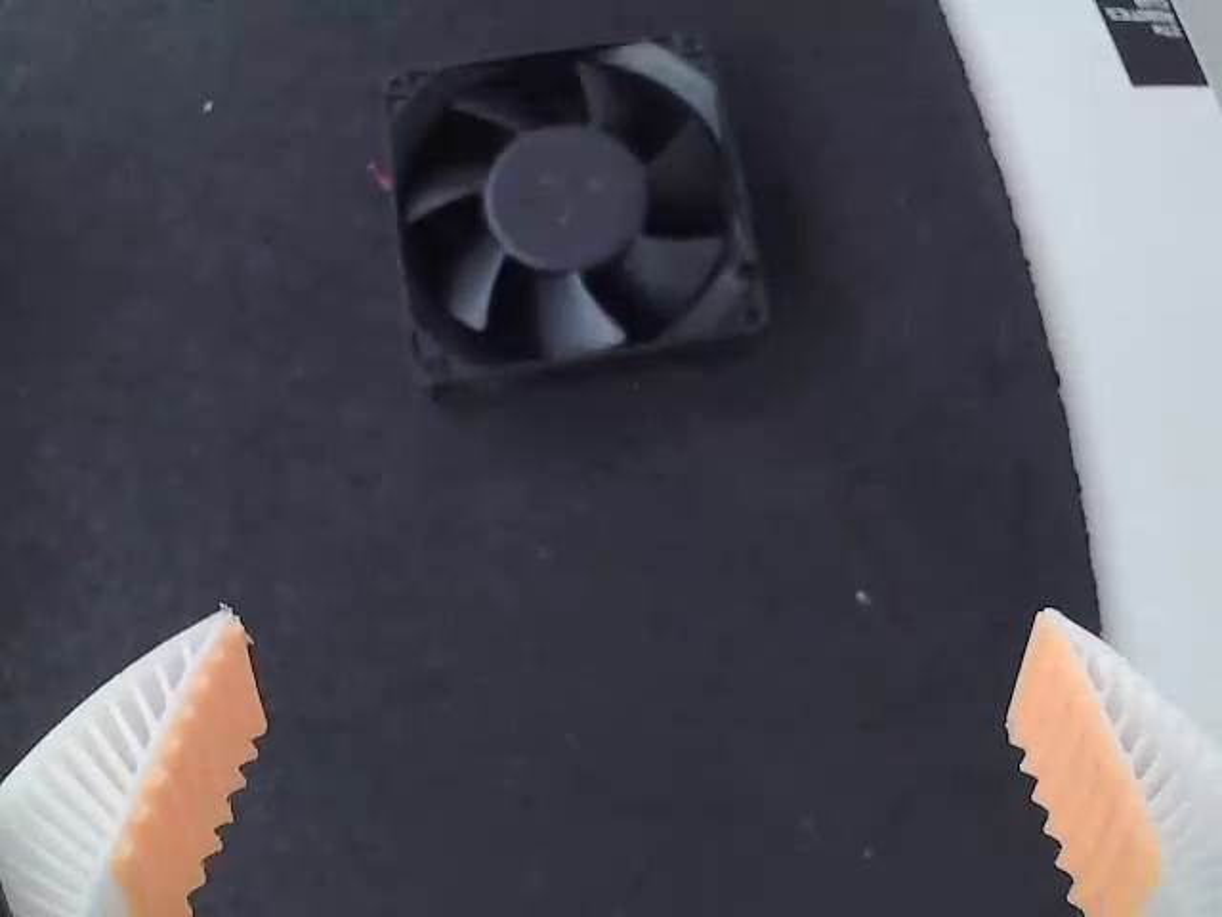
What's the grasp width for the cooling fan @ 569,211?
9.2 cm.
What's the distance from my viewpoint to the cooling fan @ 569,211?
26.7 cm.
